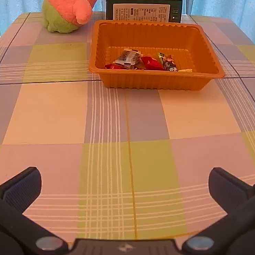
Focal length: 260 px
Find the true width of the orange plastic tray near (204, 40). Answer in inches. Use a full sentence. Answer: The width across the orange plastic tray near (204, 40) works out to 11 in.
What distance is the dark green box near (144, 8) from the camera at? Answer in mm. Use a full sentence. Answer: Looking through the camera, the dark green box near (144, 8) is about 637 mm away.
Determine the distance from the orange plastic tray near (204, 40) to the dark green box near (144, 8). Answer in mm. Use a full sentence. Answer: The distance of the orange plastic tray near (204, 40) from the dark green box near (144, 8) is about 182 mm.
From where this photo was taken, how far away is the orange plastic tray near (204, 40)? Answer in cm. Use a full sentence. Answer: The orange plastic tray near (204, 40) is at a depth of 58 cm.
